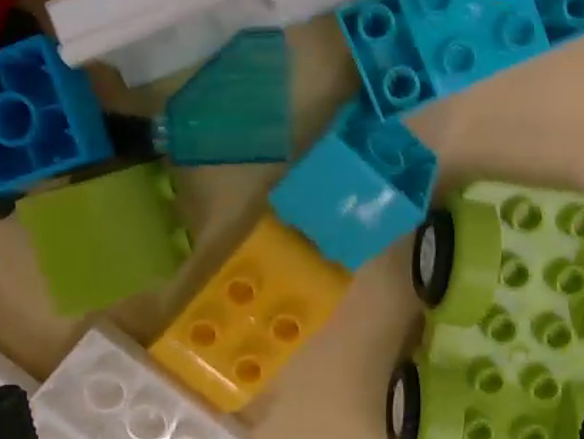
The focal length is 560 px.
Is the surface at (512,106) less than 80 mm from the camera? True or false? False
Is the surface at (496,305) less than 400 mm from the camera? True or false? True
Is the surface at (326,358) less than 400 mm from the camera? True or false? True
